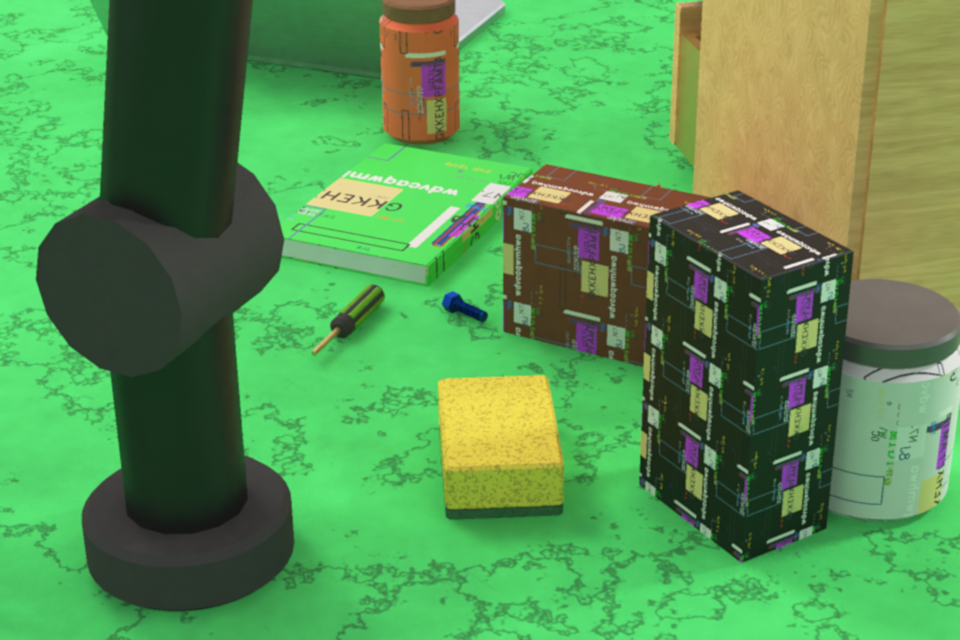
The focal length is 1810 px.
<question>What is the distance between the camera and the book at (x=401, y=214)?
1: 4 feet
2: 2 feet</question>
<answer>1</answer>
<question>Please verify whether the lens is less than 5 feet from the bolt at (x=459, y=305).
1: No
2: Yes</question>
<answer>2</answer>
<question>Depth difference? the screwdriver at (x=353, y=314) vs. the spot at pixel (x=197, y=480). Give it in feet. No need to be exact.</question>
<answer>1 foot.</answer>
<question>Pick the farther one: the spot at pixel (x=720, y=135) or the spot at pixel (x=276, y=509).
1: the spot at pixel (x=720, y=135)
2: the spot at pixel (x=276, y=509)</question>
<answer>1</answer>
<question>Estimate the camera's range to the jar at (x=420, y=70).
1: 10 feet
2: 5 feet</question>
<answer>2</answer>
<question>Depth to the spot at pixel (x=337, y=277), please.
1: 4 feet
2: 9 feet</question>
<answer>1</answer>
